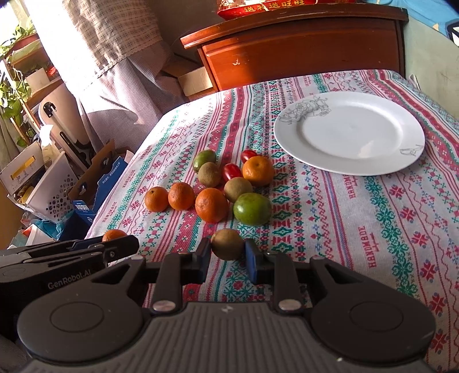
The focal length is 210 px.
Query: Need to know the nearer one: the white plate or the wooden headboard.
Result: The white plate is the nearer one.
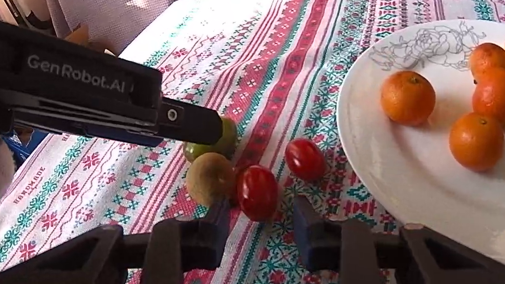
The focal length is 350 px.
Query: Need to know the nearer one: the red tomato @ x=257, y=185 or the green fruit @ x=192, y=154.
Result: The red tomato is the nearer one.
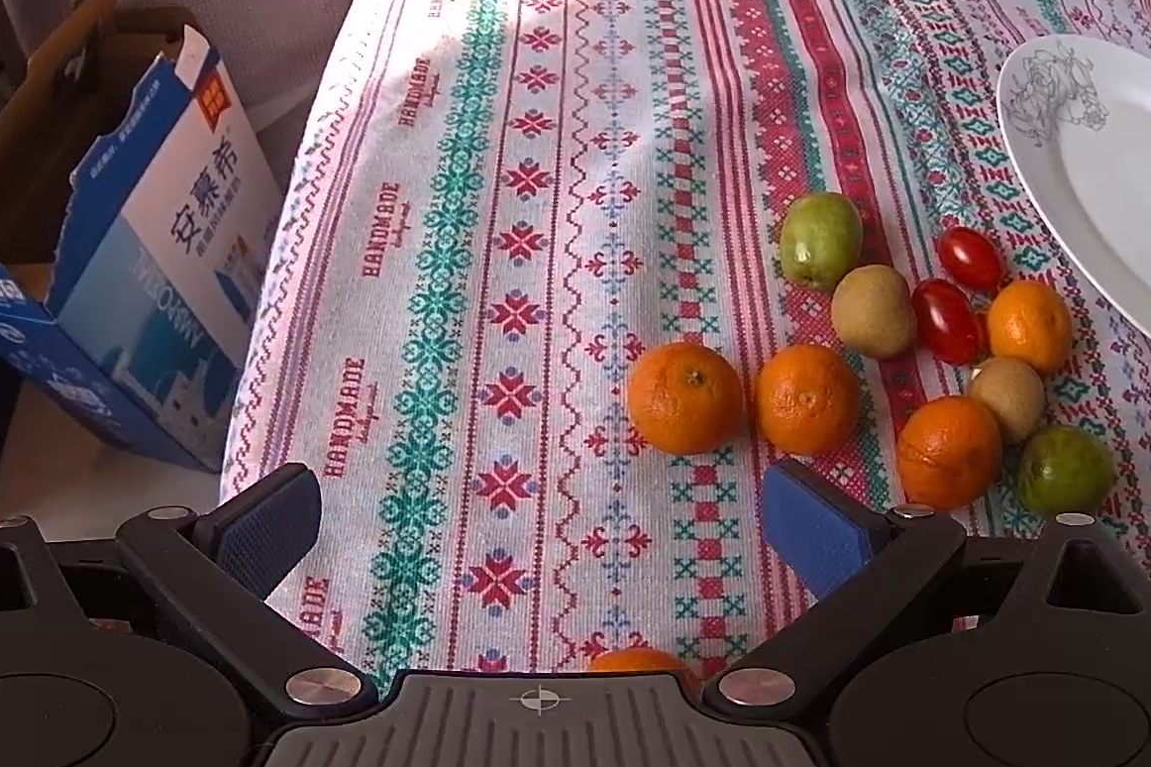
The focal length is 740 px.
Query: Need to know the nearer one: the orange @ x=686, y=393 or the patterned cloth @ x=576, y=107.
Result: The orange is the nearer one.
